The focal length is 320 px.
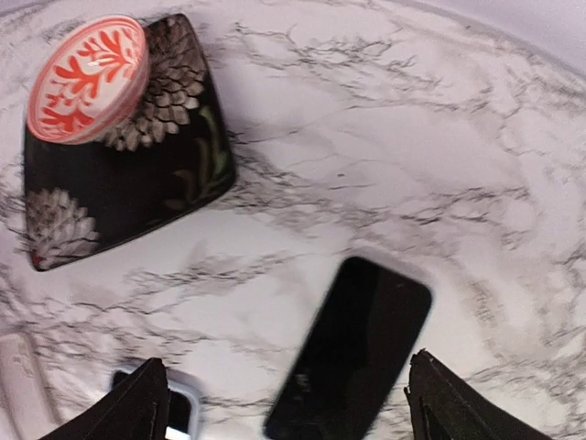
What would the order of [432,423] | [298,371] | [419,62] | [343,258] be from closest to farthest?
1. [432,423]
2. [298,371]
3. [343,258]
4. [419,62]

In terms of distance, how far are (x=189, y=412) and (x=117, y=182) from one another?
17.9cm

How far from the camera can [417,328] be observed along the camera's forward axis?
0.192 m

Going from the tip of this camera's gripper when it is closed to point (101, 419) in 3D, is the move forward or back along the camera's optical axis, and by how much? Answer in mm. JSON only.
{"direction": "back", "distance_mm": 38}

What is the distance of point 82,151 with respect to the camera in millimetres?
234

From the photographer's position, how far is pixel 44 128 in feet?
0.612

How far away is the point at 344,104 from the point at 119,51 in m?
0.197

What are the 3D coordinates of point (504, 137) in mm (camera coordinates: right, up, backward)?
(191, 70, -224)

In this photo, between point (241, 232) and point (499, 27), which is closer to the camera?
point (241, 232)

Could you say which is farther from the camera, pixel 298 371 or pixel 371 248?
pixel 371 248

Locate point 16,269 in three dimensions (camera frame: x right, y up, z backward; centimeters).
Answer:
(-26.0, -4.9, -22.6)

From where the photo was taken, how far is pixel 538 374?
181 millimetres

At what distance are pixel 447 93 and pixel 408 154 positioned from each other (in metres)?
0.075

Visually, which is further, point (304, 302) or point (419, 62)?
point (419, 62)

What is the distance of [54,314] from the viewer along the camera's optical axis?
0.215 m

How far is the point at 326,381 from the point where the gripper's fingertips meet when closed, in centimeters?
11.1

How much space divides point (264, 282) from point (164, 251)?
78 mm

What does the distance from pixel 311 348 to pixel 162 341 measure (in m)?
0.108

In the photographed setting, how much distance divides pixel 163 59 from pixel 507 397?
16.09 inches

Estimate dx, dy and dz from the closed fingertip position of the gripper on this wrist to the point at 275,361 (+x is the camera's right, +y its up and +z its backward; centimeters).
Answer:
(-0.8, -4.6, -10.7)

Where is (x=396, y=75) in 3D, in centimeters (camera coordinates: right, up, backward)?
(9.5, 12.1, -24.0)

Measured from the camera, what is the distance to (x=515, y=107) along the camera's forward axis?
22.9cm

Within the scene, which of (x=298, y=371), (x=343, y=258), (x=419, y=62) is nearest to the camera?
(x=298, y=371)

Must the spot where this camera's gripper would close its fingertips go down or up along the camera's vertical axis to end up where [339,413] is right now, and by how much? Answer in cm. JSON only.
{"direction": "down", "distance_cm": 7.9}

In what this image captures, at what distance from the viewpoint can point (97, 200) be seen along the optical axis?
22.2cm

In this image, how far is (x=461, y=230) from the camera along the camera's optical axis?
0.211m

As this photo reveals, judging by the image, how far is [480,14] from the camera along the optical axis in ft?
0.824
